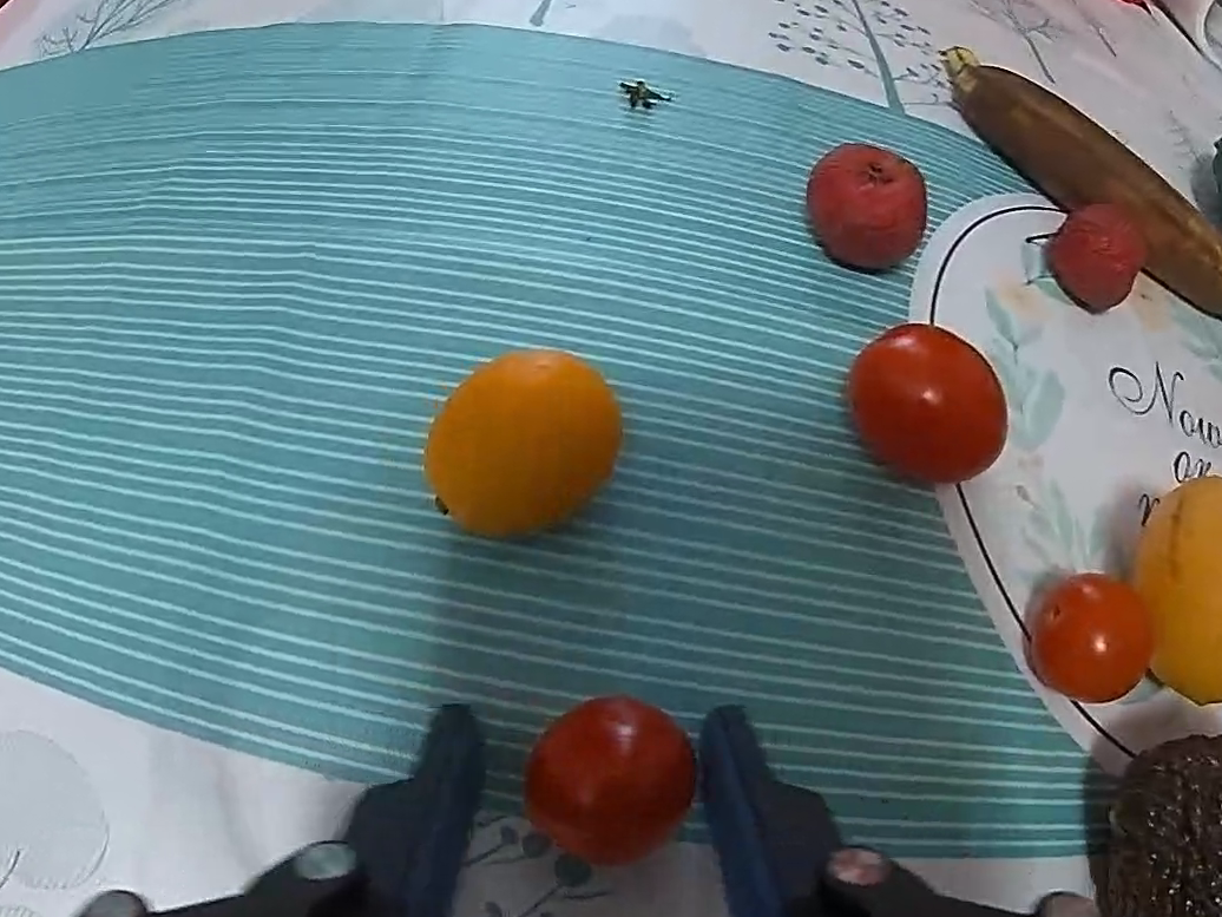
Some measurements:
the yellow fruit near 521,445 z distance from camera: 119 mm
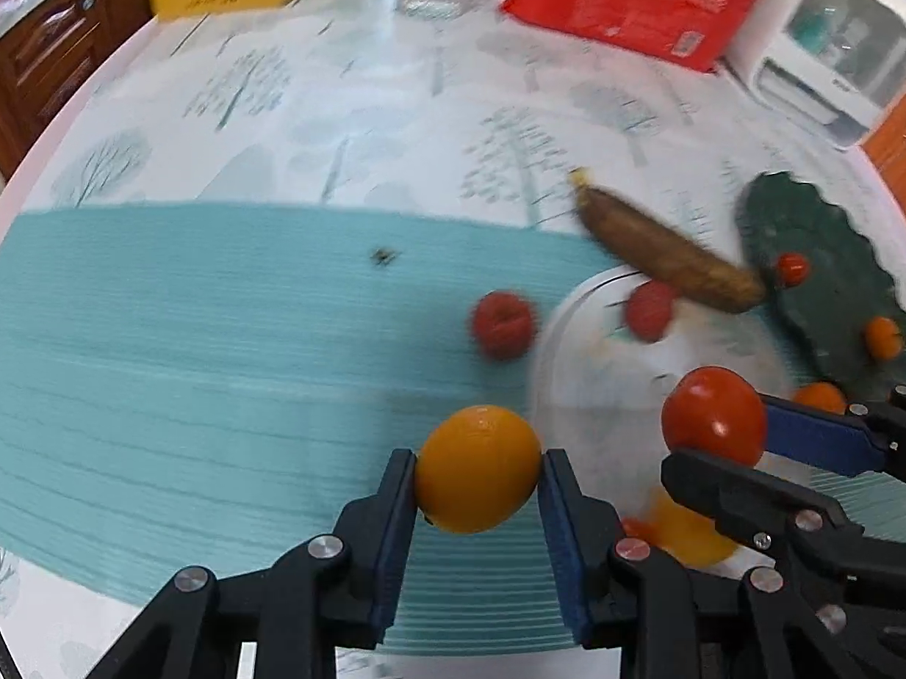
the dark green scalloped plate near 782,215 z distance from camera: 318 mm
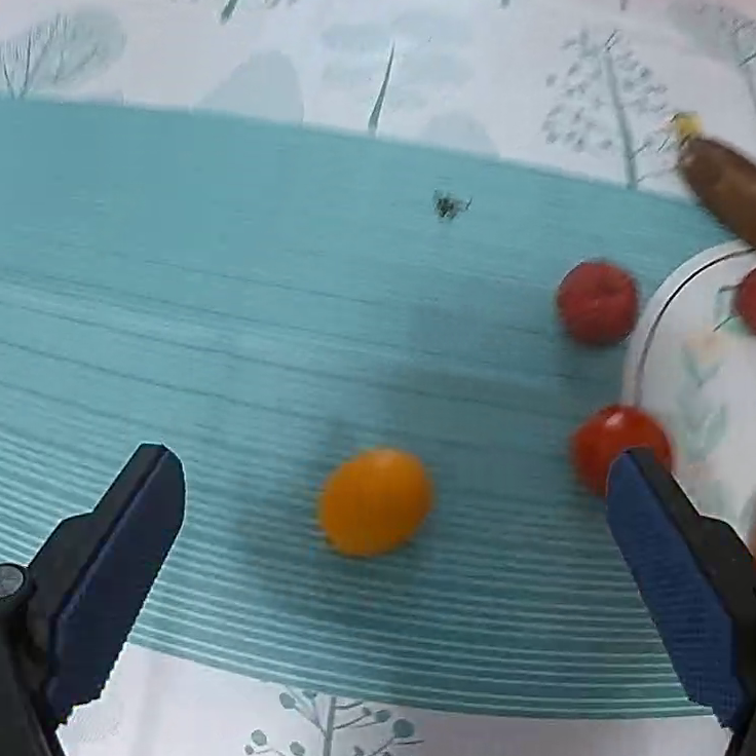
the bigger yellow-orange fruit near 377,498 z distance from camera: 180 mm
